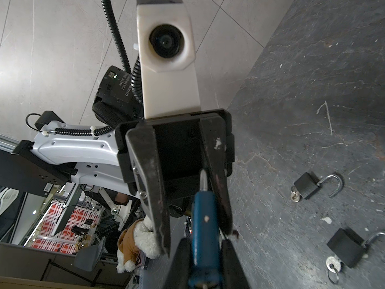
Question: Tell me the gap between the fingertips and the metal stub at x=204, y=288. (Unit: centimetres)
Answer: Around 2.9 centimetres

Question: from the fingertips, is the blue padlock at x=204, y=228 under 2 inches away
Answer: Yes

